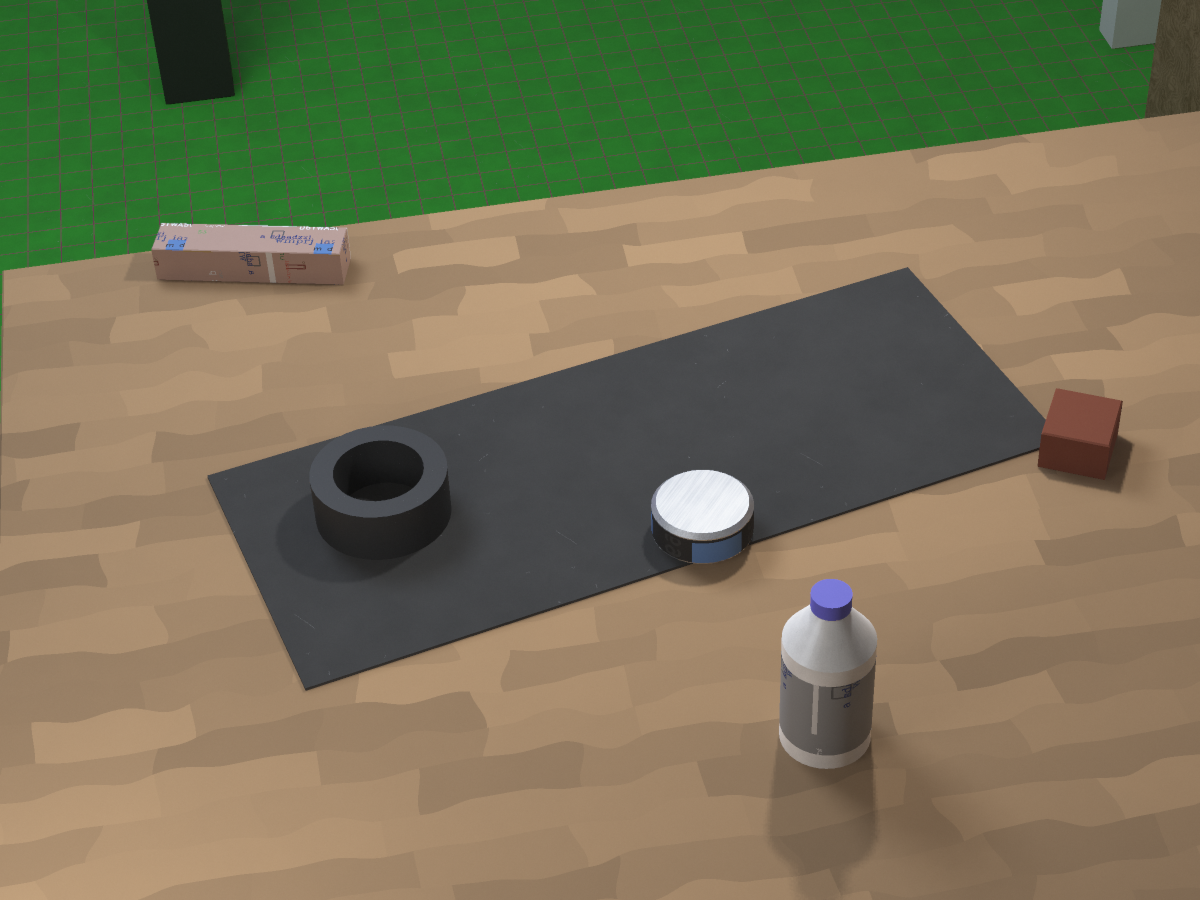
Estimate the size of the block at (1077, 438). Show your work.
Real span ≈ 7.0 cm
Edges: (1071, 472), (1087, 394)
Span in the image = √((1087 − 1071)² + (472 − 394)²) = 80 px
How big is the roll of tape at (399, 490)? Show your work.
Real span ≈ 11.2 cm
Edges: (313, 500), (448, 485)
Span in the image = √((448 − 313)² + (500 − 485)²) = 136 px
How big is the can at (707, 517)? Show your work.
Real span ≈ 8.3 cm
Edges: (651, 517), (753, 517)
Span in the image = 753 − 651 = 102 px
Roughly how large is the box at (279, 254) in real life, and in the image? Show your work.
Real span ≈ 18.8 cm
Edges: (152, 251), (350, 256)
Span in the image = √((350 − 152)² + (256 − 251)²) = 198 px
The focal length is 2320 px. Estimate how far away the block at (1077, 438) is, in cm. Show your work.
Depth = focal length × real span / span in the image = 2320 × 7.0 / 80 = 203.0 cm
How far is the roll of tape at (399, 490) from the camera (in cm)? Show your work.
Depth = focal length × real span / span in the image = 2320 × 11.2 / 136 = 191.1 cm
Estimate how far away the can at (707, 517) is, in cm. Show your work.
Depth = focal length × real span / span in the image = 2320 × 8.3 / 102 = 188.8 cm
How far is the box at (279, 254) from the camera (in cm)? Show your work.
Depth = focal length × real span / span in the image = 2320 × 18.8 / 198 = 220.3 cm
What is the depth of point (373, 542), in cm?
190.7
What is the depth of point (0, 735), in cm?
179.1
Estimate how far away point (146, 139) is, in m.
3.693
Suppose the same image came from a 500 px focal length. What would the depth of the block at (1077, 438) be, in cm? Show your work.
Depth = focal length × real span / span in the image = 500 × 7.0 / 80 = 43.8 cm
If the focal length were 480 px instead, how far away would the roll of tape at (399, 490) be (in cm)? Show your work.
Depth = focal length × real span / span in the image = 480 × 11.2 / 136 = 39.5 cm
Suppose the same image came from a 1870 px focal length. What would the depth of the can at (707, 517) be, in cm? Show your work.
Depth = focal length × real span / span in the image = 1870 × 8.3 / 102 = 152.2 cm
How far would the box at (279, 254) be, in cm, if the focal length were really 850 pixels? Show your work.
Depth = focal length × real span / span in the image = 850 × 18.8 / 198 = 80.7 cm
